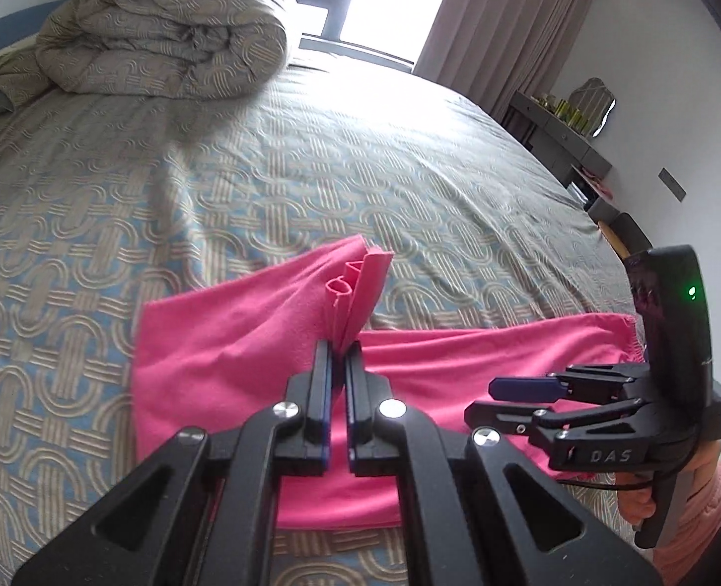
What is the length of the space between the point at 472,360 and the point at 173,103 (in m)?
0.610

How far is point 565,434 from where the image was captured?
4.37 inches

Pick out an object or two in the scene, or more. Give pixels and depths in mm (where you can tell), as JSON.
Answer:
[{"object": "patterned bedspread", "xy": [301, 183], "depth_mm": 356}, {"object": "grey dresser", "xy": [564, 134], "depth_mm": 1585}, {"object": "rolled duvet", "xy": [162, 39]}]

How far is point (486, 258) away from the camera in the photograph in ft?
1.250

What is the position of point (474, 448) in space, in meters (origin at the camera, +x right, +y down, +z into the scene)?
(0.031, 0.041, 0.070)

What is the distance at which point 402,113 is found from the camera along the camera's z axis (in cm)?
65.1

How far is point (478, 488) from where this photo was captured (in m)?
0.061

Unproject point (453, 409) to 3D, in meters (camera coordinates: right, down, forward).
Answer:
(0.076, 0.094, 0.227)

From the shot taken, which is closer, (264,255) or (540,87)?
(264,255)

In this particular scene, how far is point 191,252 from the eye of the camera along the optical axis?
0.803ft

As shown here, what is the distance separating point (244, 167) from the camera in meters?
0.344

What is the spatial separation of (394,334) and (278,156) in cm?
28.7

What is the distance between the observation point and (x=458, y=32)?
1493 millimetres

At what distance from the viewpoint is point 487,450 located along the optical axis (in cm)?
6.8

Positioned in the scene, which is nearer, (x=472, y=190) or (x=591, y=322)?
(x=591, y=322)

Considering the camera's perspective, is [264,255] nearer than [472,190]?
Yes

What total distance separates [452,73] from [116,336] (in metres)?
2.450

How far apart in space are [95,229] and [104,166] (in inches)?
4.89
